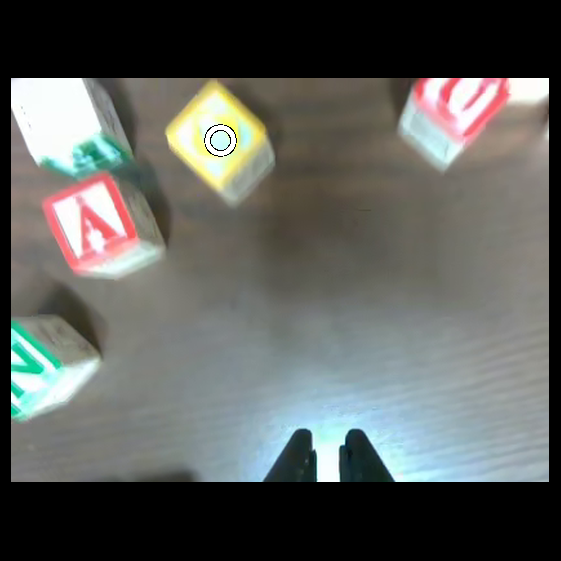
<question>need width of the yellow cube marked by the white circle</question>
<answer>0.043 m.</answer>
